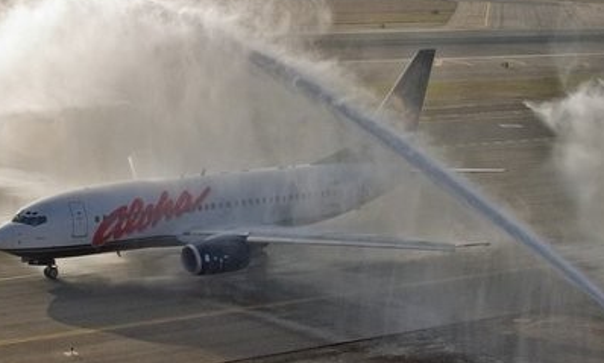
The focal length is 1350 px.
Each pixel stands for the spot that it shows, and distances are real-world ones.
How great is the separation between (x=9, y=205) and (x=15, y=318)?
2148 centimetres

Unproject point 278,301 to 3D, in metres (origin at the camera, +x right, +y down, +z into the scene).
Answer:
(-1.01, 5.13, 57.93)

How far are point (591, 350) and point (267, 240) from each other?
15.3 m

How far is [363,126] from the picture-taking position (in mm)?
66315

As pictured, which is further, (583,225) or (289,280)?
(583,225)

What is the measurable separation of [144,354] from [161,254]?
15.5 m

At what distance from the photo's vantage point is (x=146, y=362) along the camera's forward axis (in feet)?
161

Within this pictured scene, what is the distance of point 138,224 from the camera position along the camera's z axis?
6042 cm

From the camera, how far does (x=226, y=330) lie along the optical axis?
53.3 m

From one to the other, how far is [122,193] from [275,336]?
37.9 feet

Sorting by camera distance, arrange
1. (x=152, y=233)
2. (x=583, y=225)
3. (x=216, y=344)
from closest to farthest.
(x=216, y=344) → (x=152, y=233) → (x=583, y=225)

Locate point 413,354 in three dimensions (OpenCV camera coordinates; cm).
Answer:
(416, 647, 5100)

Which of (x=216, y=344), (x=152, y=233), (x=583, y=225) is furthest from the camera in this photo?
(x=583, y=225)

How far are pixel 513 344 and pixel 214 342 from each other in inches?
457

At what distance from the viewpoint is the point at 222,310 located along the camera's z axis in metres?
56.1

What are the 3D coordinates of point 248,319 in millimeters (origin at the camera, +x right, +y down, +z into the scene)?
(-2192, 5610, 54954)

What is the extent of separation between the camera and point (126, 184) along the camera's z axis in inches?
2397

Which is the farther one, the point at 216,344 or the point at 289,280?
the point at 289,280

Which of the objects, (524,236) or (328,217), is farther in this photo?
(328,217)

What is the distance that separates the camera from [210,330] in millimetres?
53278

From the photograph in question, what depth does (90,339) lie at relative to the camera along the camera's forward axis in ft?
169

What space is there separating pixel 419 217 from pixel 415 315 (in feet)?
55.1

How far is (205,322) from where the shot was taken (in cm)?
5426
